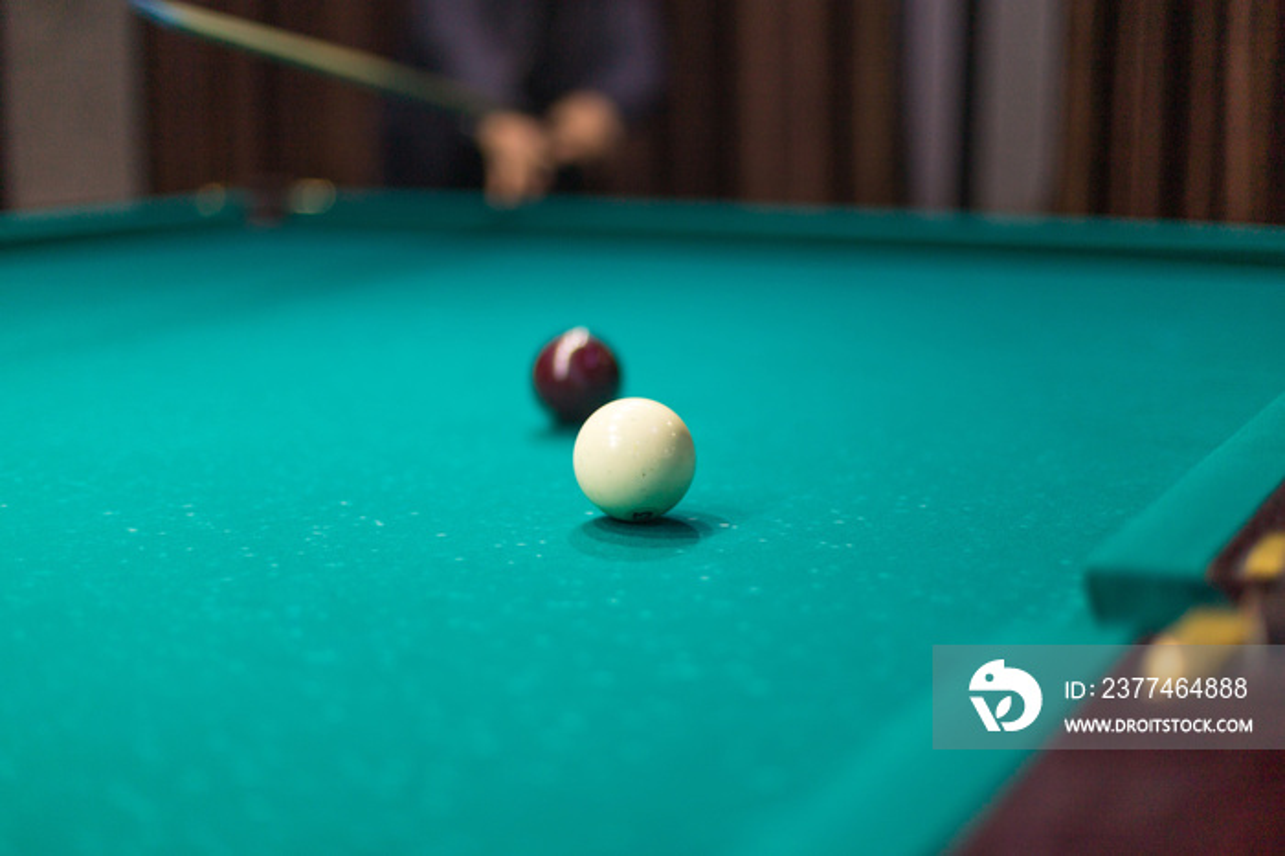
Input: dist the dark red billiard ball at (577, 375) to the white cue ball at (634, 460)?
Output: about 0.25 meters
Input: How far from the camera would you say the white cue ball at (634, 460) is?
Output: about 1.26 meters
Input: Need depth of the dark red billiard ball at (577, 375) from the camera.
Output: about 1.50 meters
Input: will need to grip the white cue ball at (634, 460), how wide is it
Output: about 0.07 meters
